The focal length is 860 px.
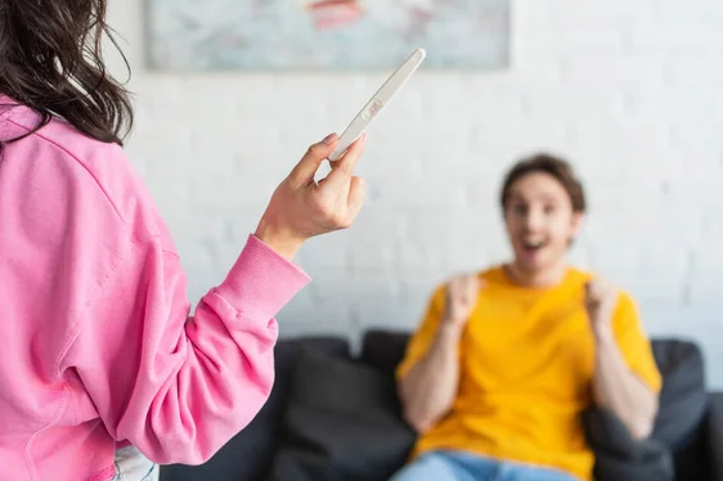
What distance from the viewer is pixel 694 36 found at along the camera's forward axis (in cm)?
203

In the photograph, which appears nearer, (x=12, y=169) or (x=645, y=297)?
(x=12, y=169)

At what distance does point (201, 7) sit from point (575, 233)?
1.11 meters

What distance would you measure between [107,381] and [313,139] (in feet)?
5.40

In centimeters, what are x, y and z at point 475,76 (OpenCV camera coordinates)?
(28, -41, 214)

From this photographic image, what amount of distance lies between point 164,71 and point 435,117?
73cm

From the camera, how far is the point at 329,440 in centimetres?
194

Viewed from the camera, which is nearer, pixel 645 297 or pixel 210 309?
pixel 210 309

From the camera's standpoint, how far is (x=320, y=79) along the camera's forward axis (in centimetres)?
221

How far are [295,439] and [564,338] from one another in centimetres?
65

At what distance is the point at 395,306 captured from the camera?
229 centimetres

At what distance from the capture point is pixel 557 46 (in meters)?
2.09

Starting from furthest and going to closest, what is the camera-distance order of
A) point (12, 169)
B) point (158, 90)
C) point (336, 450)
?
point (158, 90), point (336, 450), point (12, 169)

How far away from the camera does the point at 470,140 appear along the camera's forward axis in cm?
217

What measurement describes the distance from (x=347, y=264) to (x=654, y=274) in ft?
2.57

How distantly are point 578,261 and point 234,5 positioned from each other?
1.10 meters

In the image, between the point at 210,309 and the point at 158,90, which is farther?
the point at 158,90

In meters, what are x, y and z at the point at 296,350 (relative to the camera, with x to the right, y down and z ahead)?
(-0.16, 0.28, 2.14)

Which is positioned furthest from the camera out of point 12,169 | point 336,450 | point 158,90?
point 158,90

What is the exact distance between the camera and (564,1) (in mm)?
2067

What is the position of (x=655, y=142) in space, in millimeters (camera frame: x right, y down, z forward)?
(718, -240, 2091)

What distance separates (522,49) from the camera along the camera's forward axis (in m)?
2.11

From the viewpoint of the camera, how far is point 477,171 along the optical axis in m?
2.18
